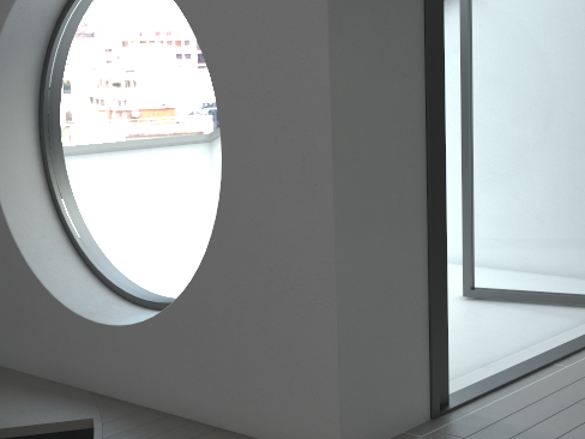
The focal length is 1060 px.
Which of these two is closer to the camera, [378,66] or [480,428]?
[378,66]

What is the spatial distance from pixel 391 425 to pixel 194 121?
2951 centimetres

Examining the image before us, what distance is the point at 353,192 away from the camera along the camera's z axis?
3487mm

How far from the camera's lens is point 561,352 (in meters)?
4.70

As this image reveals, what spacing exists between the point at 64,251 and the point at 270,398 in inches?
59.1

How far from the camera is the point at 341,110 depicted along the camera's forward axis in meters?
3.41

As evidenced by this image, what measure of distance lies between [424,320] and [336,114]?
90 cm

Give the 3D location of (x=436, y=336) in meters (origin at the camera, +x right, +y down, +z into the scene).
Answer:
(0.53, 0.43, 3.89)

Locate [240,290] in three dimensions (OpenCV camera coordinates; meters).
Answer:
(-0.18, 0.25, 3.76)

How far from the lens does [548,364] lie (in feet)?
14.9

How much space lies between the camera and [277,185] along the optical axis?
3.57 metres

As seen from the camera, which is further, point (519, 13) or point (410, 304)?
point (519, 13)

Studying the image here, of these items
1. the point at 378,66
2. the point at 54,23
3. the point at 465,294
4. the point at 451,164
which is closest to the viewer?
the point at 378,66

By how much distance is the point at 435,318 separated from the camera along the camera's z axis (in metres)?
3.87

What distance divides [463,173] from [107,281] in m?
2.12

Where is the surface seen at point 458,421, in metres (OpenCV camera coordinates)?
(0.61, 0.74, 3.88)

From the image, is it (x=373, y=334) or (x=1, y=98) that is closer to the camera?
(x=373, y=334)

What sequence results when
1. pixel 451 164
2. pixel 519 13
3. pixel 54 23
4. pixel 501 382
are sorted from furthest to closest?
pixel 519 13, pixel 451 164, pixel 54 23, pixel 501 382

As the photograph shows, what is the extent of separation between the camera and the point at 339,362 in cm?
350

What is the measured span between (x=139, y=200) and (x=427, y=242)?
19.5m

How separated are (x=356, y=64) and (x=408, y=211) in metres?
0.58

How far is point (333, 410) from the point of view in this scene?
11.6 feet

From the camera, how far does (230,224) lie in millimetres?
3748
